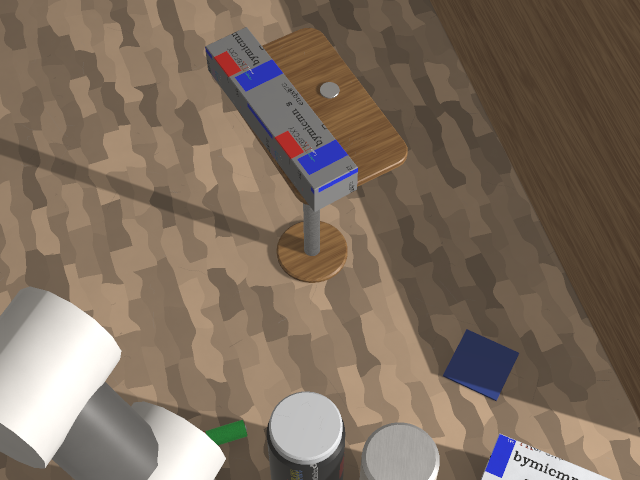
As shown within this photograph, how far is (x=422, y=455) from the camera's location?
1088 millimetres

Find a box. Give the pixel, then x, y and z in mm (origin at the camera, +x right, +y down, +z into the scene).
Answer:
(282, 119), at (-34, -110, 1050)

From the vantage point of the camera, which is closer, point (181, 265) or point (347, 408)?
point (347, 408)

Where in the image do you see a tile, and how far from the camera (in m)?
(481, 365), 1.253 m

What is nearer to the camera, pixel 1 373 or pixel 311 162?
pixel 1 373

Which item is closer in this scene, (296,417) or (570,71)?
(296,417)

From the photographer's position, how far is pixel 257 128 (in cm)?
107.2

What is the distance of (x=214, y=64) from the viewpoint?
1.097 metres

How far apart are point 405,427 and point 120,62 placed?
650 mm

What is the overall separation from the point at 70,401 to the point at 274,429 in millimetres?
222

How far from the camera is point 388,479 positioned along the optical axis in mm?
1075

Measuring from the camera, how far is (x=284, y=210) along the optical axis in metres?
1.361

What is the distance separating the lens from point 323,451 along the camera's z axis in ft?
3.470

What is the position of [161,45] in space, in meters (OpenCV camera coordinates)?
(-0.206, -0.253, 1.494)

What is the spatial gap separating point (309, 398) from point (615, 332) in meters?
0.820

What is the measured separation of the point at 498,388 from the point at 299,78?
1.311 feet

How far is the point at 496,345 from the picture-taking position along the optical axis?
1266 millimetres

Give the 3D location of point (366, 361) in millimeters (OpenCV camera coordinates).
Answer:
(51, 133, 1259)

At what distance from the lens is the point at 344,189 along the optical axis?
3.410 feet
